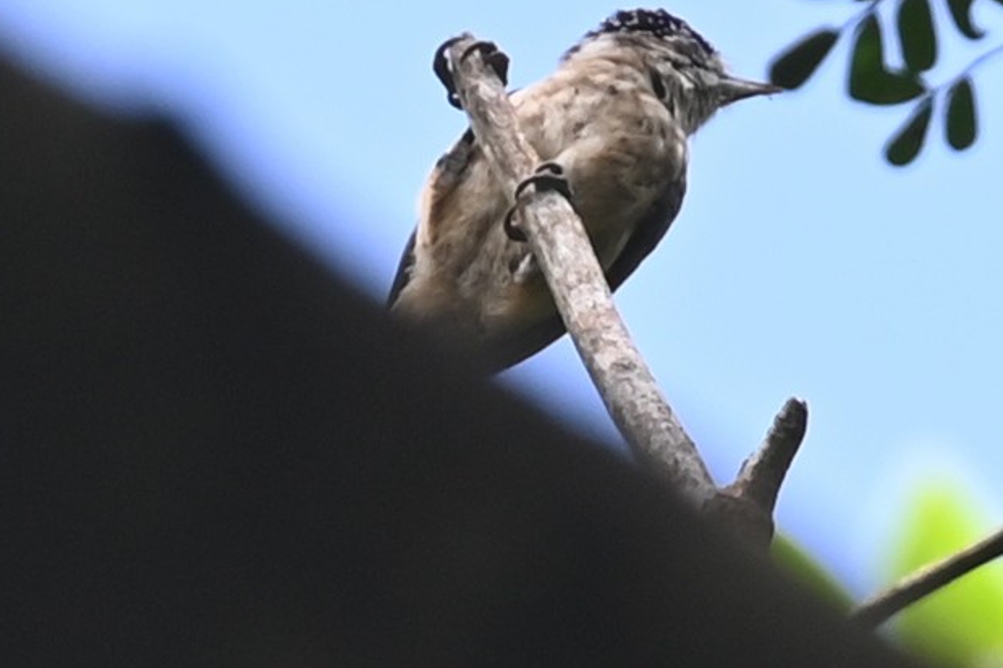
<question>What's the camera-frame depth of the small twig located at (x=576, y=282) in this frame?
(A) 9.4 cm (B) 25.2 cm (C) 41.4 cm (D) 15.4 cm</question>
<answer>C</answer>
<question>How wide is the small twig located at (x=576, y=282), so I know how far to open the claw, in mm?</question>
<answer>7 mm.</answer>
